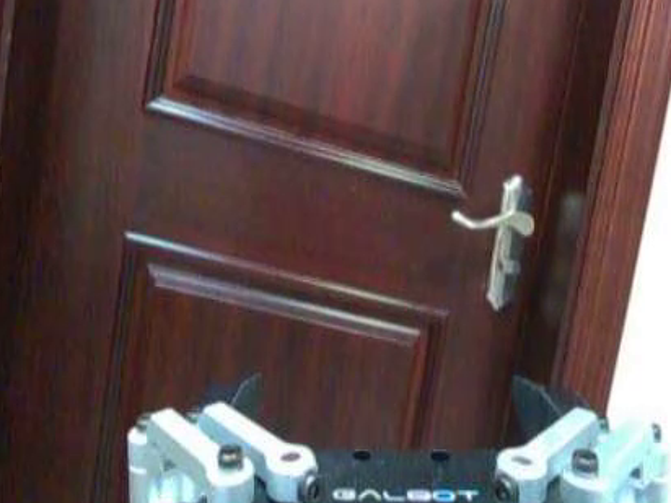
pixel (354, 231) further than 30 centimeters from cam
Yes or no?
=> Yes
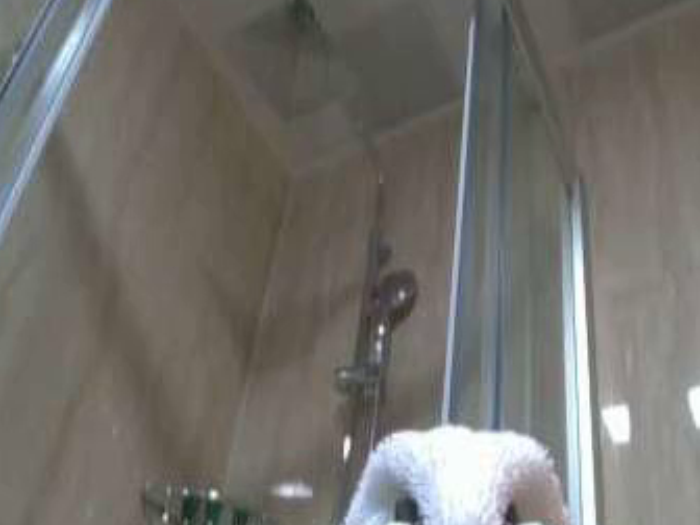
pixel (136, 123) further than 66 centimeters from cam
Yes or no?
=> Yes
